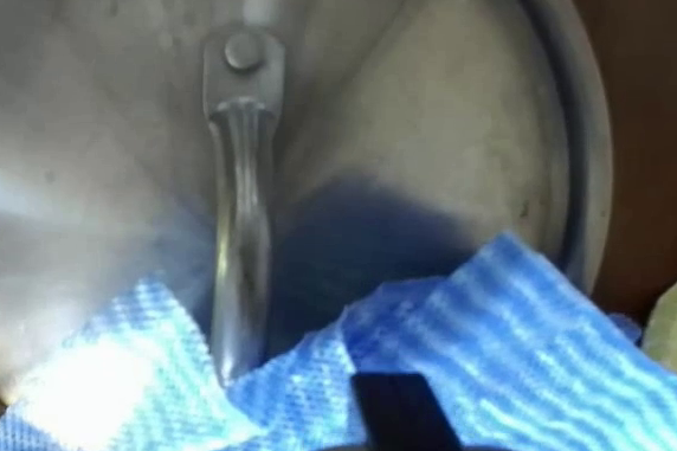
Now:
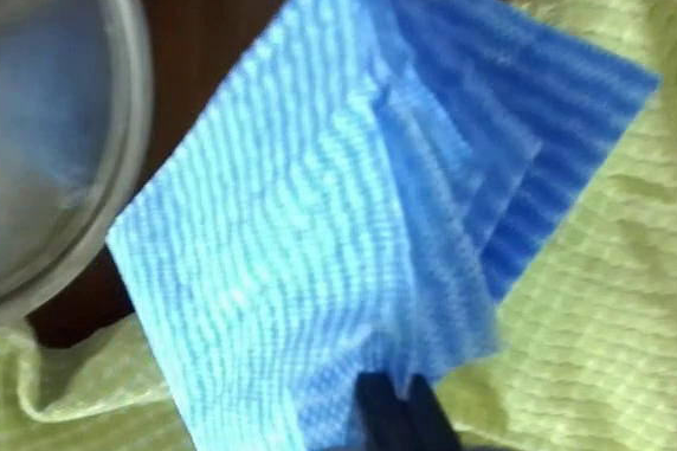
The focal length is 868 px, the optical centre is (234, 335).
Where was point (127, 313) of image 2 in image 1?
hidden
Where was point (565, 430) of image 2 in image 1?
out of view
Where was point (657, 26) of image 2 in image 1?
out of view
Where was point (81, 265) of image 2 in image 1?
hidden
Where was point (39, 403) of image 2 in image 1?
out of view
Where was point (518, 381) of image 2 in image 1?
out of view
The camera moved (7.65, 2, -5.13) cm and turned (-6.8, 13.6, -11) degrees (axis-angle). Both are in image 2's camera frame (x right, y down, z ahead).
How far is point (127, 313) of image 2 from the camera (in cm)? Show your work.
Same point in image 1: hidden, so can't triangulate
Depth by eye ≈ 41.5 cm
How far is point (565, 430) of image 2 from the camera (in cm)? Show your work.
Same point in image 1: out of view, so can't triangulate
Depth by eye ≈ 41.6 cm
